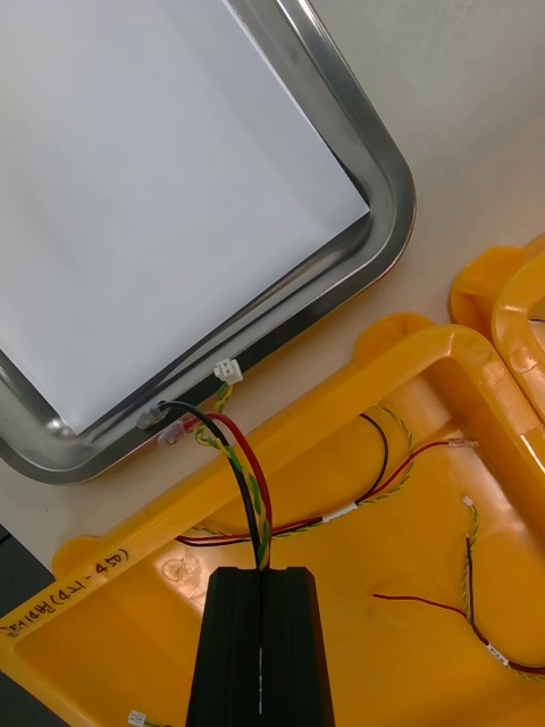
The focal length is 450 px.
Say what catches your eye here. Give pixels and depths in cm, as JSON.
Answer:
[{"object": "metal tray", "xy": [380, 183], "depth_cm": 20.5}]

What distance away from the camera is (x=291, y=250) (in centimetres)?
23.7

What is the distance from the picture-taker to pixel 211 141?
22.2 centimetres

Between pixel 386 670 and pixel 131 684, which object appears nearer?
pixel 131 684

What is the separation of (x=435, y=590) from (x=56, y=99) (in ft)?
1.213

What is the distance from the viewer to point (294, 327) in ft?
0.723

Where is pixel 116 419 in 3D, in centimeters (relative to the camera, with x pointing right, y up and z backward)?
(-8.5, -3.3, -26.1)

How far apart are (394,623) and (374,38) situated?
13.99 inches

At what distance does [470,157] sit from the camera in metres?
0.227

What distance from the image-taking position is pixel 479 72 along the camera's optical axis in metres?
0.216

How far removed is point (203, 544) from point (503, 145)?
28.6 centimetres

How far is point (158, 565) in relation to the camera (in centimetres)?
30.7

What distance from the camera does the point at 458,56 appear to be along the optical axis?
214mm

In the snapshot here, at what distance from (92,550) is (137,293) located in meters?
0.173

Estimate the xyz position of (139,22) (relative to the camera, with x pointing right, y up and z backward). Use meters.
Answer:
(-0.058, 0.160, -0.208)

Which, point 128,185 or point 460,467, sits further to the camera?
point 460,467

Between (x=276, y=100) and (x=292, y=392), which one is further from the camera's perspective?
(x=292, y=392)

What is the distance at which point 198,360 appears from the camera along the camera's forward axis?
0.812 ft
